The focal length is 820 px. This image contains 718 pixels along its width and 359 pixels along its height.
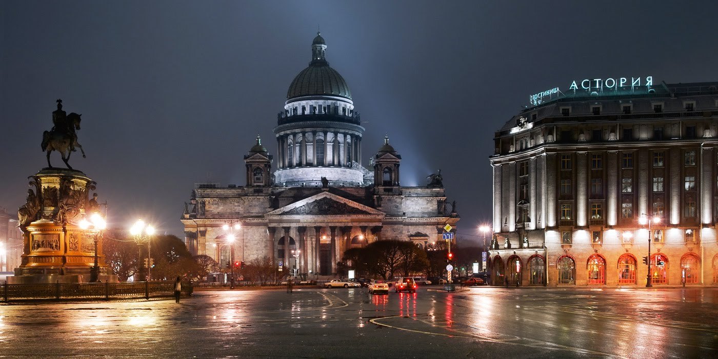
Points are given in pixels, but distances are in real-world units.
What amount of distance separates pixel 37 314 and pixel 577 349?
2426 cm

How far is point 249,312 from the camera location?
4012 centimetres

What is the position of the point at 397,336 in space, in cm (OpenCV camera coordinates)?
(127, 517, 2705)

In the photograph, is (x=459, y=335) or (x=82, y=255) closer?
(x=459, y=335)

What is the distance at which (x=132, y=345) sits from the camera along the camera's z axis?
79.0 ft

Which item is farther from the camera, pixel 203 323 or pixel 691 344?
pixel 203 323

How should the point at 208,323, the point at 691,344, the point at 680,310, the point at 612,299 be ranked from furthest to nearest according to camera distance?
the point at 612,299 → the point at 680,310 → the point at 208,323 → the point at 691,344

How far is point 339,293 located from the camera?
244 feet

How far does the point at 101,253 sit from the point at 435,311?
863 inches

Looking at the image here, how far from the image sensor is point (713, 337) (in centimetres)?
2738

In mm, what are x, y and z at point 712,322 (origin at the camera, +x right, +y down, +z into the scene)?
(14301, 5797, 33250)

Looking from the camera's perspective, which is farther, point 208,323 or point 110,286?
point 110,286

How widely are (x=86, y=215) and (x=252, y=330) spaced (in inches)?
793

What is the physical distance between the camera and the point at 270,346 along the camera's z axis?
949 inches

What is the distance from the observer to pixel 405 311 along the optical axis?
41.1 m

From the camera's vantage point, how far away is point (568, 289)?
79.3 meters

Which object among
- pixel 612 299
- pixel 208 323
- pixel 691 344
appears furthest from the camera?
pixel 612 299

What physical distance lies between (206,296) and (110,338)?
3672cm

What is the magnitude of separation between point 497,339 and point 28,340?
47.8ft

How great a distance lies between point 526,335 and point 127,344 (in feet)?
42.3

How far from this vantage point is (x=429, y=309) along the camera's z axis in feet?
138

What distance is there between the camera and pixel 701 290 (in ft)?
243

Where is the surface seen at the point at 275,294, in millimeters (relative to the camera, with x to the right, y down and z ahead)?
(-7292, 9969, 71500)
